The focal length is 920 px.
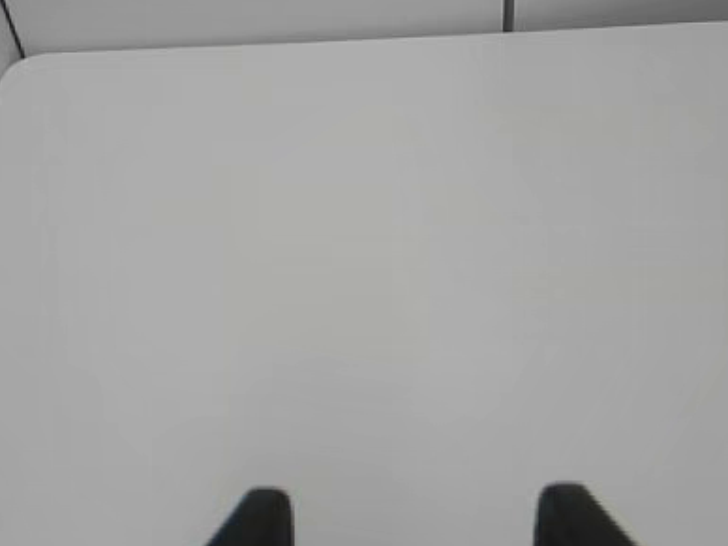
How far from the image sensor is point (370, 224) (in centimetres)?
54.1

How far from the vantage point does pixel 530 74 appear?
656 millimetres

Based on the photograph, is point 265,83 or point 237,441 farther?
point 265,83

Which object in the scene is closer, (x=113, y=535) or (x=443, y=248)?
(x=113, y=535)

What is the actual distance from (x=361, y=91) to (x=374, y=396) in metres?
0.285

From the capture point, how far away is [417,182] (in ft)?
1.864

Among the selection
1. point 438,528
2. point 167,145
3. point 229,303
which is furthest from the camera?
point 167,145

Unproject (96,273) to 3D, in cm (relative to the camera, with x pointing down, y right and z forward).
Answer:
(0.0, -15.0, 52.5)

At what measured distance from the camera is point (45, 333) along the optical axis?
49.1 cm

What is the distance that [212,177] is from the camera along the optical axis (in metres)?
0.587

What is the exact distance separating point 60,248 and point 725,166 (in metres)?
0.399

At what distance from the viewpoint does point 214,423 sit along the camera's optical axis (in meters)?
0.438

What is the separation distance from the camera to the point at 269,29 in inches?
29.23

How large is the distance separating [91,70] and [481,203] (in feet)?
1.089

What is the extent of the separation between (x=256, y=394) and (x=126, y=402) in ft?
0.206

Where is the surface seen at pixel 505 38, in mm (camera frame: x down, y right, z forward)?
(-177, 107, 698)

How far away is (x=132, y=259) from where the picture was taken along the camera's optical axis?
0.531m

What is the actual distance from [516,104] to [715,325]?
23.0cm

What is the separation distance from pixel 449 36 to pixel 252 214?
0.248 meters

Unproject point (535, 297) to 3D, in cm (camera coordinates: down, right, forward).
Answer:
(1.3, 9.1, 48.5)

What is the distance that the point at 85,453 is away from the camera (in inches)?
16.92

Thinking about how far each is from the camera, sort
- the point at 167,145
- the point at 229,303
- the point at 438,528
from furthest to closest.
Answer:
the point at 167,145 > the point at 229,303 > the point at 438,528

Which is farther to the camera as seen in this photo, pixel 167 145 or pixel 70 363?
pixel 167 145
